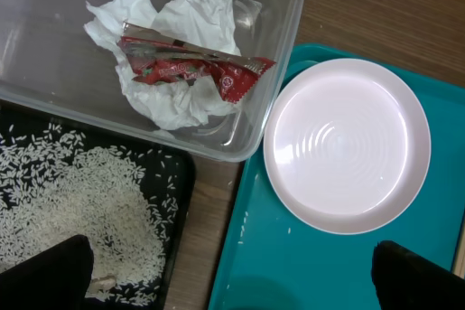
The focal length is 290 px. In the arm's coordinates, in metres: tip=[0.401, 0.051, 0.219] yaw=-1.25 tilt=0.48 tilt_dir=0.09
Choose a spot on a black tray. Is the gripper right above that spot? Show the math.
Black tray: pixel (29, 120)
Spot straight below the gripper: (208, 182)
Gap right in the picture ~ -0.182 m
Gap up in the picture ~ 0.062 m
Picture right, in the arm's axes = (cos(yaw), sin(yaw)) = (cos(-1.25), sin(-1.25)) = (0.315, -0.949)
Picture up, in the arm's axes = (-sin(yaw), cos(yaw)) = (0.949, 0.315)
Move = gap right * picture right + gap up * picture up = -0.182 * (0.315, -0.949) + 0.062 * (0.949, 0.315) = (0.002, 0.192) m
New position = tip + move = (0.401, 0.051) + (0.002, 0.192) = (0.403, 0.243) m
Length of the move = sqrt(0.002**2 + 0.192**2) = 0.192 m
Lined up (within 0.02 m)? 0.192 >= 0.02, so no
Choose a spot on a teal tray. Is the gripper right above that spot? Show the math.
Teal tray: pixel (300, 269)
Spot straight below the gripper: (208, 182)
Gap right in the picture ~ 0.103 m
Gap up in the picture ~ -0.099 m
Picture right, in the arm's axes = (cos(yaw), sin(yaw)) = (cos(-1.25), sin(-1.25)) = (0.315, -0.949)
Picture up, in the arm's axes = (-sin(yaw), cos(yaw)) = (0.949, 0.315)
Move = gap right * picture right + gap up * picture up = 0.103 * (0.315, -0.949) + (-0.099) * (0.949, 0.315) = (-0.062, -0.129) m
New position = tip + move = (0.401, 0.051) + (-0.062, -0.129) = (0.339, -0.078) m
Length of the move = sqrt((-0.062)**2 + (-0.129)**2) = 0.143 m
Lined up (within 0.02 m)? 0.143 >= 0.02, so no
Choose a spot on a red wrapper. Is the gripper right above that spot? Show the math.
Red wrapper: pixel (167, 61)
Spot straight below the gripper: (208, 182)
Gap right in the picture ~ -0.038 m
Gap up in the picture ~ 0.111 m
Picture right, in the arm's axes = (cos(yaw), sin(yaw)) = (cos(-1.25), sin(-1.25)) = (0.315, -0.949)
Picture up, in the arm's axes = (-sin(yaw), cos(yaw)) = (0.949, 0.315)
Move = gap right * picture right + gap up * picture up = -0.038 * (0.315, -0.949) + 0.111 * (0.949, 0.315) = (0.093, 0.071) m
New position = tip + move = (0.401, 0.051) + (0.093, 0.071) = (0.494, 0.122) m
Length of the move = sqrt(0.093**2 + 0.071**2) = 0.117 m
Lined up (within 0.02 m)? 0.117 >= 0.02, so no
